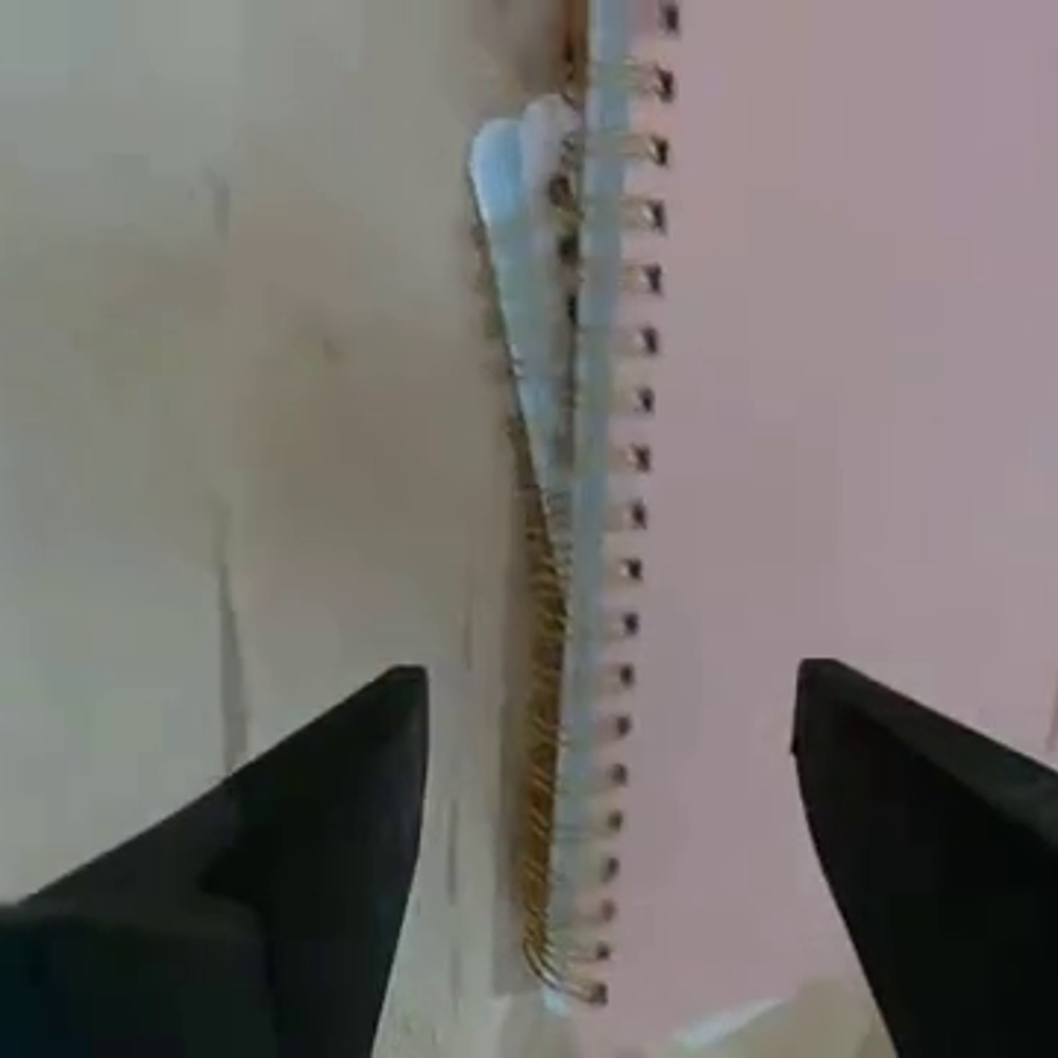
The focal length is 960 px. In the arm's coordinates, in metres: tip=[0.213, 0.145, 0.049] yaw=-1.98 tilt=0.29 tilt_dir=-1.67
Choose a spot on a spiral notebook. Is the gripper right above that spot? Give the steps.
Spiral notebook: at (921, 192)
Spot straight below the gripper: (486, 555)
Gap right in the image: about 0.076 m
Gap up in the image: about 0.060 m
Image right, in the arm's axes = (cos(yaw), sin(yaw)) = (cos(-1.98), sin(-1.98)) = (-0.398, -0.917)
Image up, in the arm's axes = (-sin(yaw), cos(yaw)) = (0.917, -0.398)
Move = gap right * image right + gap up * image up = 0.076 * (-0.398, -0.917) + 0.060 * (0.917, -0.398) = (0.025, -0.094) m
New position = tip + move = (0.213, 0.145) + (0.025, -0.094) = (0.238, 0.051) m
Length of the move = sqrt(0.025^2 + (-0.094)^2) = 0.097 m
Lined up (within 0.02 m)? 0.097 >= 0.02, so no
